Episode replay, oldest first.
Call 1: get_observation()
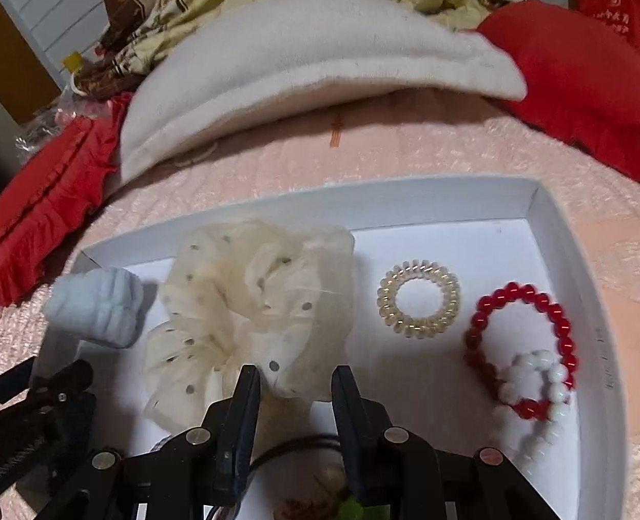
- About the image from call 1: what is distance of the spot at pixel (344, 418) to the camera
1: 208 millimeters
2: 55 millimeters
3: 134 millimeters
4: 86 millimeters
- 4
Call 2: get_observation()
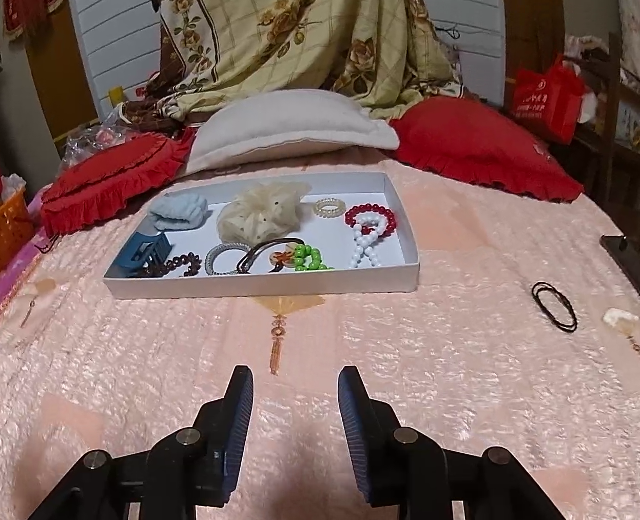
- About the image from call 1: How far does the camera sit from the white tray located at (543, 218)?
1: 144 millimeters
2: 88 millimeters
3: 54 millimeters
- 1
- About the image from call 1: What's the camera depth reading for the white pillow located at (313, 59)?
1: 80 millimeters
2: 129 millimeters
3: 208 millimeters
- 3
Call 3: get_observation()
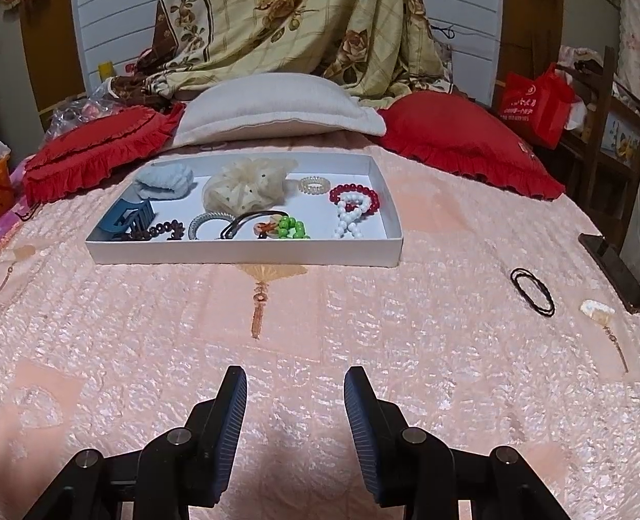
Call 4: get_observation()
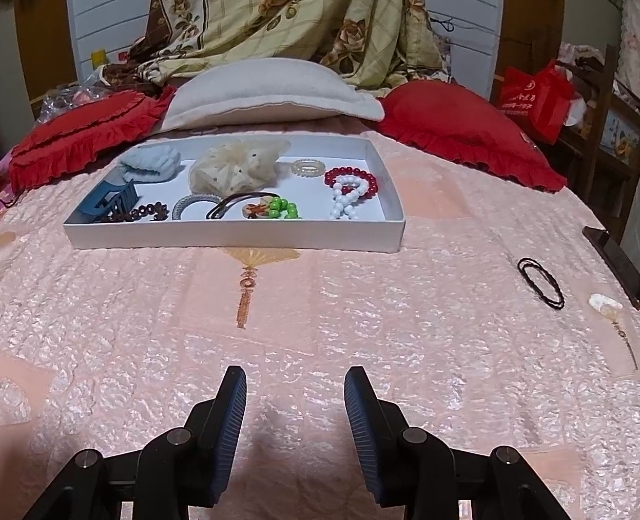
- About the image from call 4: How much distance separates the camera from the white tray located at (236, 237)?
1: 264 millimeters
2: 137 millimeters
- 1
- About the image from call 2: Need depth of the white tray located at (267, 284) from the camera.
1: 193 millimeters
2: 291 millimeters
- 2
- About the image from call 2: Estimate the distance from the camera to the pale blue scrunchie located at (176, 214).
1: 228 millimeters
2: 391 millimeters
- 2
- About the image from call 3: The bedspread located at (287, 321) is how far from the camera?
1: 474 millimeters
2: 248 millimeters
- 2
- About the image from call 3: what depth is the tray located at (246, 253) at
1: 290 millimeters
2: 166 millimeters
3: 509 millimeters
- 1
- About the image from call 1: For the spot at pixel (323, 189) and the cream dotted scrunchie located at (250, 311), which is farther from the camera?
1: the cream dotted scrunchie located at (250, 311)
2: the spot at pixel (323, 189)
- 2
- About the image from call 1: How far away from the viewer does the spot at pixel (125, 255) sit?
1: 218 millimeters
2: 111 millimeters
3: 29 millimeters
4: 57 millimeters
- 1
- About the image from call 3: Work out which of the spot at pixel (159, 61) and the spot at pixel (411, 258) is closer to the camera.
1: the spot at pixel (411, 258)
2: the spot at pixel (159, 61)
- 1
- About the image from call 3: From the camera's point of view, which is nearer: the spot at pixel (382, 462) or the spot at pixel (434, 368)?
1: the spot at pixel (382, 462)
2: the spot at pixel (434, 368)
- 1
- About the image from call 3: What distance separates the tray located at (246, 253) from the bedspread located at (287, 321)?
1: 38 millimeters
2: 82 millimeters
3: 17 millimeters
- 2
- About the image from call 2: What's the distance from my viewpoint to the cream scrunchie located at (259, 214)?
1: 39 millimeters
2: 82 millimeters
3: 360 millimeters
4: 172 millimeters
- 3
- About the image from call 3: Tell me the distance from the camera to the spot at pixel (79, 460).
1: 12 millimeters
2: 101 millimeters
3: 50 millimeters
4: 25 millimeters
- 3
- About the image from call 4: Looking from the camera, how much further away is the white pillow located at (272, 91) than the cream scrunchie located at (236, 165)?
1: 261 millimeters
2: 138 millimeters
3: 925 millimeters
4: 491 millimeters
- 2
